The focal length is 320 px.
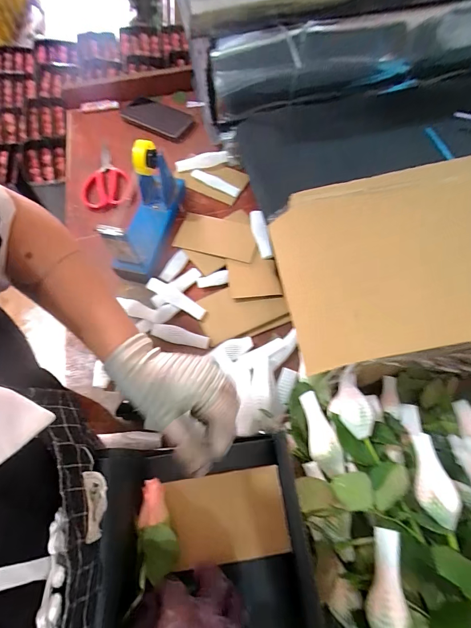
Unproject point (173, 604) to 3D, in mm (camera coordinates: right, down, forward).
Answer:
(-47, 221, 246)

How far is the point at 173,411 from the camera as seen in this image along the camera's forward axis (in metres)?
0.288

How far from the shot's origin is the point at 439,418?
44.3 centimetres

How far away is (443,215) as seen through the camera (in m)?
0.476

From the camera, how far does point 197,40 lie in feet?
1.500

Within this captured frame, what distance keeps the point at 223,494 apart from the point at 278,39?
614mm

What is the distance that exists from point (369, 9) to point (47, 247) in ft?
1.831

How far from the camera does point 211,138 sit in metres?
0.620

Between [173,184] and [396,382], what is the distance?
486mm

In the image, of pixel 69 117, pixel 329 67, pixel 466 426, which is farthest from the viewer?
pixel 69 117

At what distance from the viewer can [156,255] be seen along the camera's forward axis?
0.536 m

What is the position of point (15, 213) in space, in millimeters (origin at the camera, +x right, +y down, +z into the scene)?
(-201, -91, 295)

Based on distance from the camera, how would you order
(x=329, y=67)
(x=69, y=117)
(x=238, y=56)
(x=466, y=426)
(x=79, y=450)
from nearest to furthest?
(x=79, y=450) → (x=466, y=426) → (x=238, y=56) → (x=329, y=67) → (x=69, y=117)

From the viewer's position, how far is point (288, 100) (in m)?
0.559

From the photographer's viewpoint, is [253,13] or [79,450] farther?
[253,13]

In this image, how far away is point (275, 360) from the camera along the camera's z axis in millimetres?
469

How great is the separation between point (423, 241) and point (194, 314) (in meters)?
0.380

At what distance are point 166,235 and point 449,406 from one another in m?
0.497

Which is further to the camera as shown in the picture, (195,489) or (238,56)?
(238,56)

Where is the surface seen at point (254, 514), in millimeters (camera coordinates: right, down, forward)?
(18, 198, 318)

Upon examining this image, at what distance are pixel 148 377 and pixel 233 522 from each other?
16.8cm

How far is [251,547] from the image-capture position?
30.9cm

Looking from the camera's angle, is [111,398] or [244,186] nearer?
[111,398]
